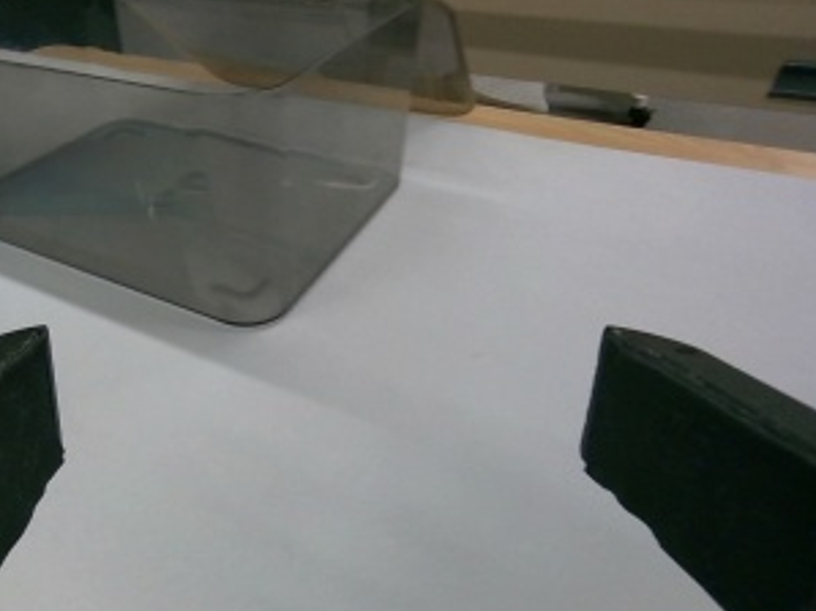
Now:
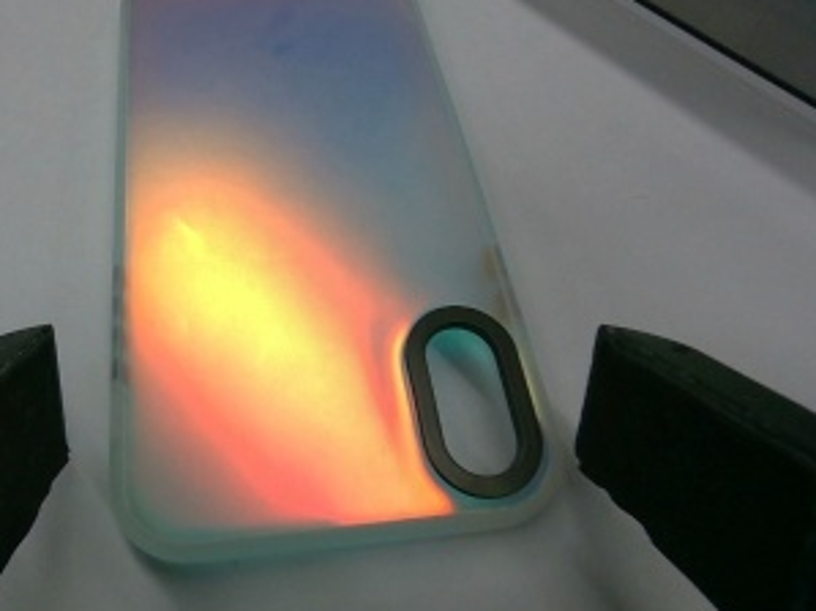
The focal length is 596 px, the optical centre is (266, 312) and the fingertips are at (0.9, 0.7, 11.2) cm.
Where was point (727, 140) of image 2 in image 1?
[154, 334]
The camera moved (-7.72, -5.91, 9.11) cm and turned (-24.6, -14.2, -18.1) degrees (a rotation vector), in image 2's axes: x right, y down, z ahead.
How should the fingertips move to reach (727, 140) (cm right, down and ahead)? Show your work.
In image 1: (154, 334)
Lens distortion: small
Corrected for the turn = (154, 334) rotated by (24.6, 14.2, 18.1) degrees = (341, 55)
Disparity in x = 341 - 727 = -386 px
Pixels from centre = 341 - 266 = 75 px
Depth = (focal length × move right - pixels from centre × move ahead) / disparity = (596 × (-7.72) - 75 × 9.11) / (-386) = (-4601.12 - 683.25) / (-386) = -5284.37 / (-386) = 13.7 cm
Right of the camera = (x - centre x) × depth / focal length = (727 - 266) × 13.7 / 596 = 10.6 cm
Down from the camera = (y - centre y) × depth / focal length = (140 - 312) × 13.7 / 596 = -4.0 cm
Offset = (right, down, depth) - fingertips = (10.6, -4.0, 13.7) - (0.9, 0.7, 11.2) = (9.7, -4.7, 2.5) cm
Would closing now pinch that exact spot? no
